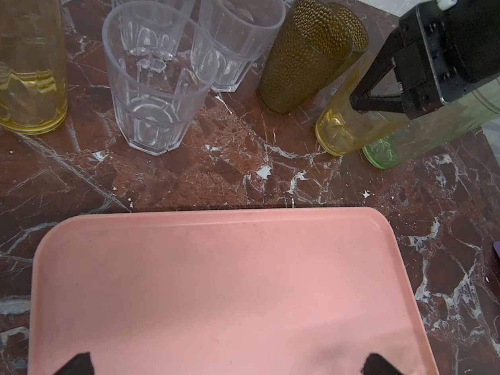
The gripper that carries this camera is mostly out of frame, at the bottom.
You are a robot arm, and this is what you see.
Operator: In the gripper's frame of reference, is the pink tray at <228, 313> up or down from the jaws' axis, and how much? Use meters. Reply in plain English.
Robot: The TCP, moving up or down in gripper coordinates to center on the pink tray at <228, 313>, needs to go 0.094 m down.
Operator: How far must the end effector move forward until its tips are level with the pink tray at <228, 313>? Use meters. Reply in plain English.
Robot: Measured along the approach axis, the fingertips are short of the pink tray at <228, 313> by 0.121 m.
